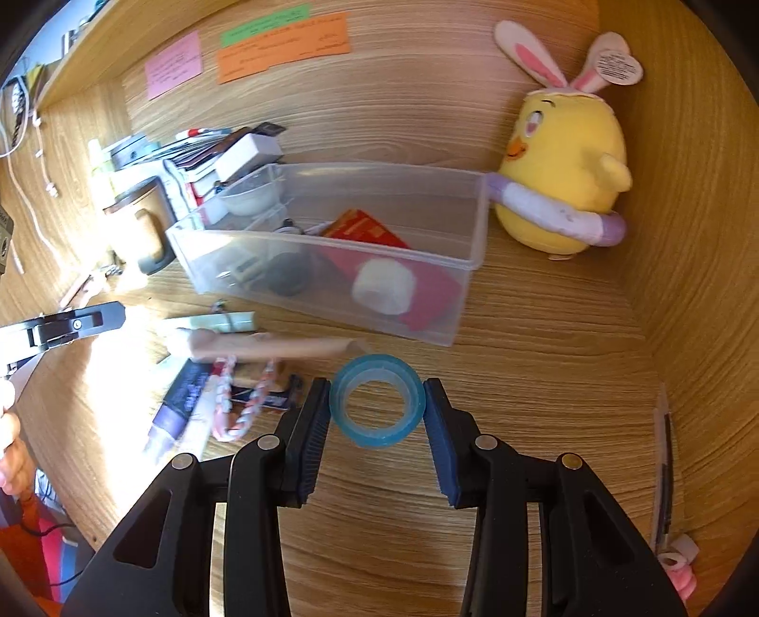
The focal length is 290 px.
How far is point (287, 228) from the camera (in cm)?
24.6
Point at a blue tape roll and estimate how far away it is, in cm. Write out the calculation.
Location: (378, 367)
Endpoints: (344, 367), (410, 432)
Span in the image = sqrt((410 - 344)^2 + (432 - 367)^2) = 93 px
True span: about 3.7 cm
Distance = focal length * true span / span in the image = 290 * 3.7 / 93 = 11.5 cm
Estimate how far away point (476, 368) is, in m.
0.183
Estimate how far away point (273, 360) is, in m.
0.174
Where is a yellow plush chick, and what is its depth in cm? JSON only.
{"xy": [565, 151], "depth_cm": 17.3}
